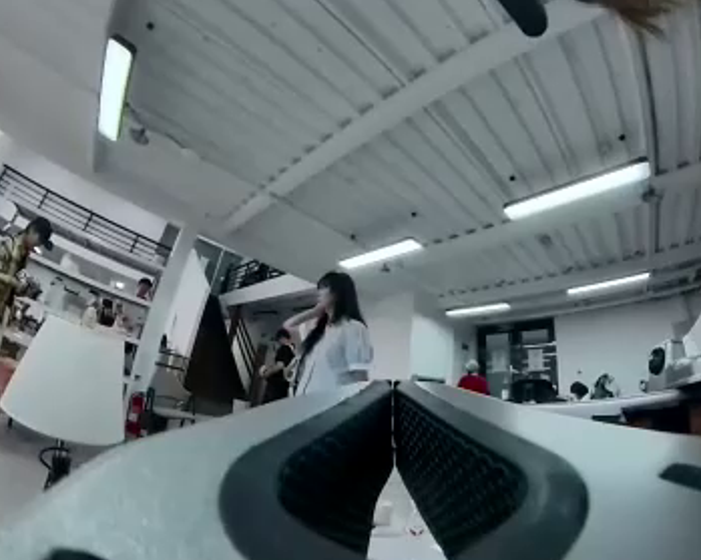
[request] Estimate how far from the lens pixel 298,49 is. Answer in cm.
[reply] Pixel 298,49 sits about 166.8 centimetres away.
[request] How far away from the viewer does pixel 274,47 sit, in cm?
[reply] I'd estimate 167.6 centimetres.
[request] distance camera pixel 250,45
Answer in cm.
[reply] It's 167.2 centimetres away.
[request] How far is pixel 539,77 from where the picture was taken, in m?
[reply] Somewhere near 1.489 metres.
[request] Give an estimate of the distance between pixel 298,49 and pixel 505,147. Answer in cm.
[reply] Best guess: 178.9 centimetres.
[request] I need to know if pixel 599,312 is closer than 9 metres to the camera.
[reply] Yes.
